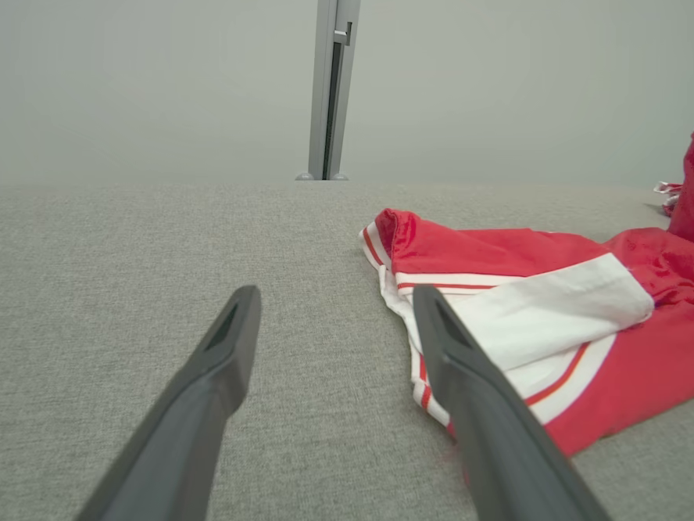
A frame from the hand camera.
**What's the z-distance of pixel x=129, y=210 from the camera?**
32.2 cm.

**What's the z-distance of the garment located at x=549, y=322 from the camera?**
21.7 cm.

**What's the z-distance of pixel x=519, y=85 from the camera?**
74.9 cm.

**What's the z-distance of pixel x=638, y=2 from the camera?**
69.5 cm.

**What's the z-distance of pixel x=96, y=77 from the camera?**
59.3 cm.

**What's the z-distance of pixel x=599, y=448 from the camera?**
18.0 cm.

